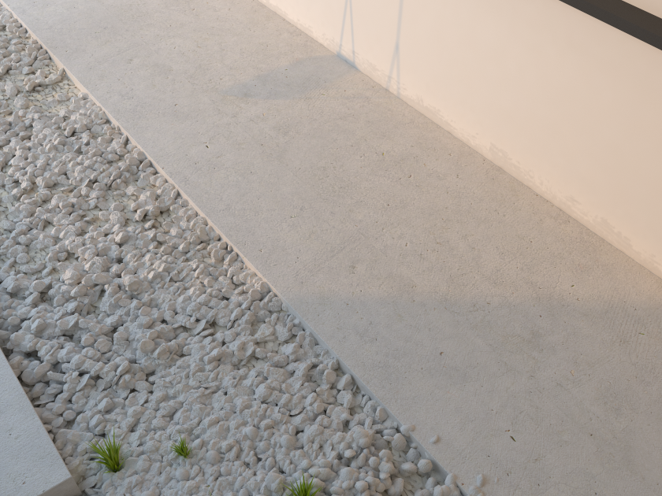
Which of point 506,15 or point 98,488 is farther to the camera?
point 506,15

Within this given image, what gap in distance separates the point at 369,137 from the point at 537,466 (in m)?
1.55

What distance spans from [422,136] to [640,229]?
3.14 feet

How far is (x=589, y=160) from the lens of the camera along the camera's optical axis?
2434 mm

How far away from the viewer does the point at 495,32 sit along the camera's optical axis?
2.54 metres

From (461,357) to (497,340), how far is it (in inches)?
5.6

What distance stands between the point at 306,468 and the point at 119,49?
2390 mm

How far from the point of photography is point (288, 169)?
2.78 metres

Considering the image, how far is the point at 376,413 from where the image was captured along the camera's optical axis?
2.00 m

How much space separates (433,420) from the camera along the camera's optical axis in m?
1.98

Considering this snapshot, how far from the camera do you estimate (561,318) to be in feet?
7.40

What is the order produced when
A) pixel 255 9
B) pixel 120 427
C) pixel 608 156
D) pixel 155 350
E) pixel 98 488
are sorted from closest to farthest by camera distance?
1. pixel 98 488
2. pixel 120 427
3. pixel 155 350
4. pixel 608 156
5. pixel 255 9

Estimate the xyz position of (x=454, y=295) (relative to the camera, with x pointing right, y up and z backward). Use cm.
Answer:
(41, -16, -232)

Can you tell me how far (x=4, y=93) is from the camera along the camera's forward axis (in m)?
3.24

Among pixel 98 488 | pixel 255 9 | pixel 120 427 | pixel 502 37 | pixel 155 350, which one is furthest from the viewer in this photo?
pixel 255 9

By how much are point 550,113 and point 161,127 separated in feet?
5.10

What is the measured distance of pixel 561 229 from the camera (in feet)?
8.38

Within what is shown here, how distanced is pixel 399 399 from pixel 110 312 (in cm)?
99

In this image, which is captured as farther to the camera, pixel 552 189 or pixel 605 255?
pixel 552 189

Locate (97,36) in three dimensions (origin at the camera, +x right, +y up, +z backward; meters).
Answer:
(-1.15, 1.04, -3.50)

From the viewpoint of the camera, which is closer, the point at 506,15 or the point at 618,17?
the point at 618,17

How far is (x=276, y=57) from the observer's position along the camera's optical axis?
3379 mm

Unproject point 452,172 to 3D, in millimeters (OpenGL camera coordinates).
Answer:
(477, 292, -2778)
